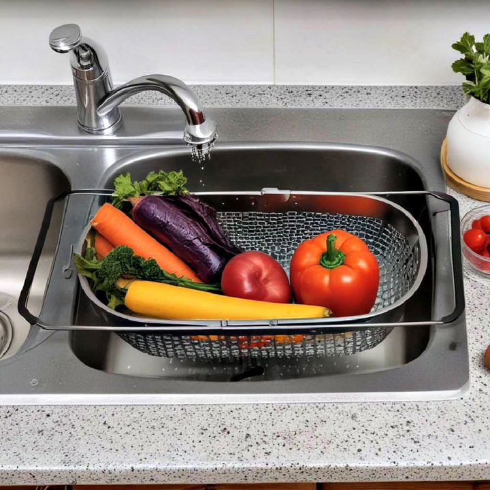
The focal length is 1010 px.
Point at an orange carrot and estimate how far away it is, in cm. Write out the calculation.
Location: (138, 241)
Endpoints: (96, 214), (201, 282)
Span in the image = √((201 − 96)² + (282 − 214)²) = 125 px
Real span ≈ 13.3 cm
Distance from the camera = focal length × real span ÷ span in the image = 1010 × 13.3 ÷ 125 = 107.5 cm
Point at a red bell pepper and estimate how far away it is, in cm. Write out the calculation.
Location: (335, 273)
Endpoints: (294, 252), (376, 294)
Span in the image = √((376 − 294)² + (294 − 252)²) = 92 px
Real span ≈ 9.3 cm
Distance from the camera = focal length × real span ÷ span in the image = 1010 × 9.3 ÷ 92 = 102.1 cm
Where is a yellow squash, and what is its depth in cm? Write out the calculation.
Location: (205, 304)
Endpoints: (126, 296), (330, 314)
Span in the image = √((330 − 126)² + (314 − 296)²) = 205 px
Real span ≈ 20.5 cm
Distance from the camera = focal length × real span ÷ span in the image = 1010 × 20.5 ÷ 205 = 101.0 cm
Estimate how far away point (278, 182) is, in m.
1.231
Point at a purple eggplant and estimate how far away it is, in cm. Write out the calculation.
Location: (187, 232)
Endpoints: (138, 198), (225, 262)
Span in the image = √((225 − 138)² + (262 − 198)²) = 108 px
Real span ≈ 11.6 cm
Distance from the camera = focal length × real span ÷ span in the image = 1010 × 11.6 ÷ 108 = 108.5 cm
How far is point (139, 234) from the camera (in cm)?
107.7
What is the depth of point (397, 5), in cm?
122.5
